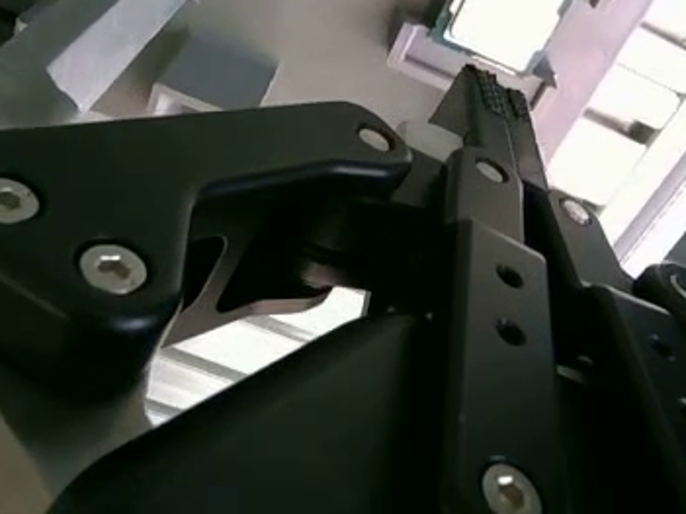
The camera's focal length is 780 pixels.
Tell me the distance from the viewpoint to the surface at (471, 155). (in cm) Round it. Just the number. 12
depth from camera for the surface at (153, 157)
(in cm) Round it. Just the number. 9
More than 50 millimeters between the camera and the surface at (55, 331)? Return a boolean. True
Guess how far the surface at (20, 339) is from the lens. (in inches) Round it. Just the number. 3
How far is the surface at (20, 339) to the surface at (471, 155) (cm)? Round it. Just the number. 7
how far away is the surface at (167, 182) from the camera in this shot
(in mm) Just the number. 89
